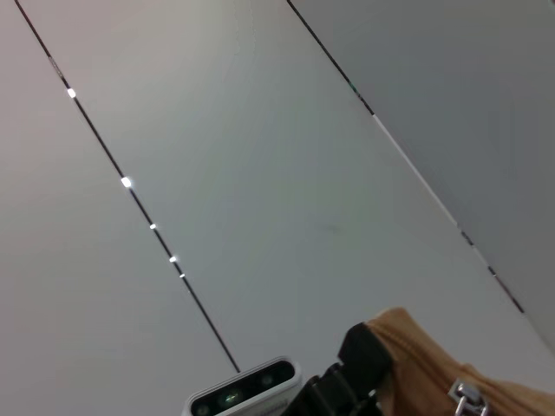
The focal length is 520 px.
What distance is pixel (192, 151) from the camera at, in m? 0.834 m
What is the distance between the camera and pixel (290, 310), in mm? 773 mm
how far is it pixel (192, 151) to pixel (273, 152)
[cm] 12.9 cm
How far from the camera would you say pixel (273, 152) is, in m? 0.839 m
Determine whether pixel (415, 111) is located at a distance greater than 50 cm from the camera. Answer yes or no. yes
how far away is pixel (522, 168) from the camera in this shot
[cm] 63.6 cm
